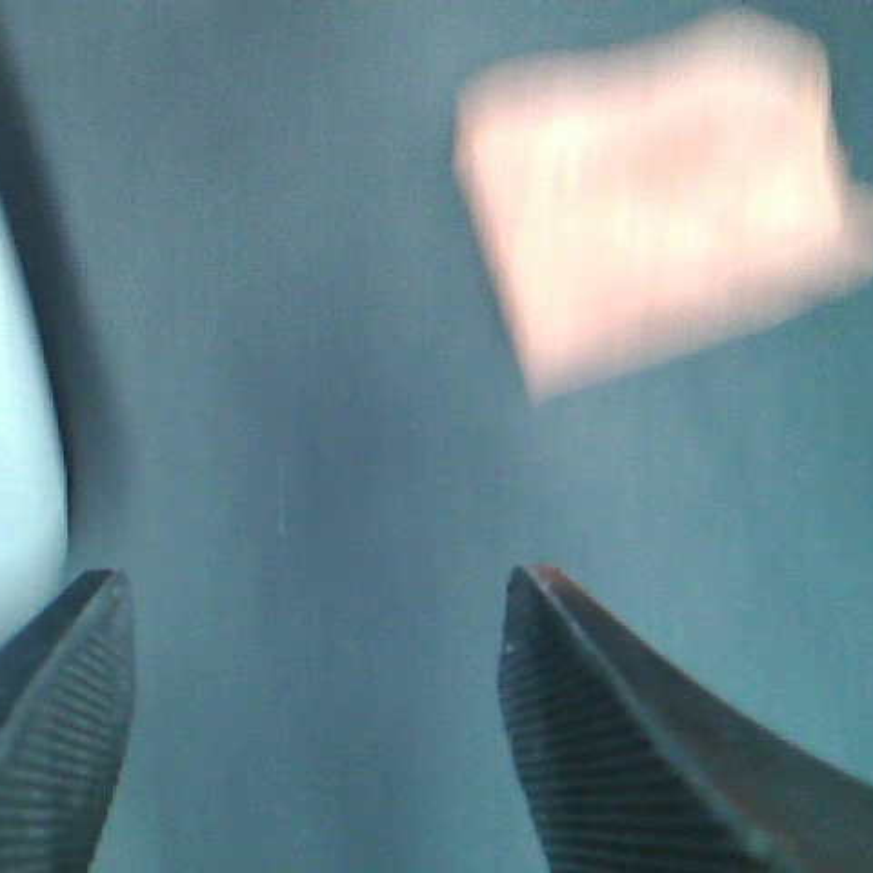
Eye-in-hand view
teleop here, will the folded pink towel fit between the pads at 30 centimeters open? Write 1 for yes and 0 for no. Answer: 1
